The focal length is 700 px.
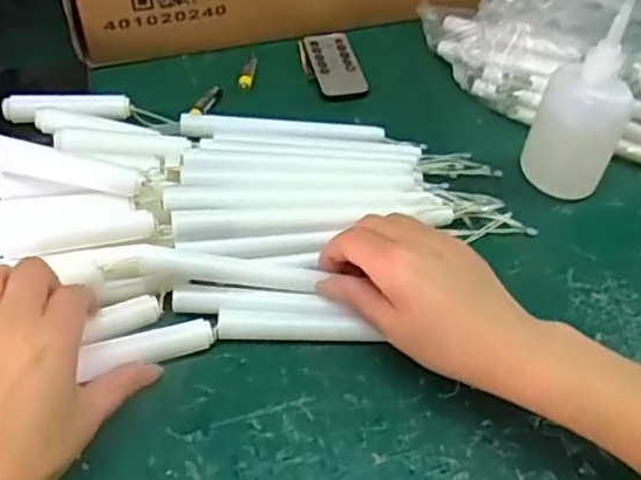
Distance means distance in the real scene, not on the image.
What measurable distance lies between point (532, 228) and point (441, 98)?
145 millimetres

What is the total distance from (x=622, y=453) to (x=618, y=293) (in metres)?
0.141

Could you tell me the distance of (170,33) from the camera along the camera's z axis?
0.556 metres

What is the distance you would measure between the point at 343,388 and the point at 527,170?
21.8 centimetres

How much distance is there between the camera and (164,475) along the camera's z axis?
1.153 ft

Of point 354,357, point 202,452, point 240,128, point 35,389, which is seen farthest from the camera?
point 240,128

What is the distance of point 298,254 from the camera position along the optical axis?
41.9 cm

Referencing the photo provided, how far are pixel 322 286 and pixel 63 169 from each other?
0.165 meters

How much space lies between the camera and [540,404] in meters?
0.336

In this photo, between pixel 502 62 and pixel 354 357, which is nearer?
pixel 354 357

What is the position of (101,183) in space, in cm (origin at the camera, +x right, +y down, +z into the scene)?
(-12.7, -3.3, 40.0)

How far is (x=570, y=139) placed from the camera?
0.469m

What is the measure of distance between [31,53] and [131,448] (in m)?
0.506

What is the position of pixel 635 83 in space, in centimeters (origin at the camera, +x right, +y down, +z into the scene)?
(22.2, -11.1, 50.2)

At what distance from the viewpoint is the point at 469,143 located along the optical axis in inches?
20.82

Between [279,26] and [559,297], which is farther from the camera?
[279,26]

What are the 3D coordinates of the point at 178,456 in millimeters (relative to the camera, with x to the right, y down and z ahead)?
(-74, 112, 358)

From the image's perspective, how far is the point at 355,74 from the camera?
0.566m

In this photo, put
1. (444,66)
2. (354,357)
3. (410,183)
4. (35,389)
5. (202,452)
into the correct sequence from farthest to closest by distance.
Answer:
1. (444,66)
2. (410,183)
3. (354,357)
4. (202,452)
5. (35,389)

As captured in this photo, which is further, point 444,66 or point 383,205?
point 444,66

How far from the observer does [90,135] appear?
45.6cm

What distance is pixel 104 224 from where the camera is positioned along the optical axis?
15.68 inches

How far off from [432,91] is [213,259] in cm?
25.4
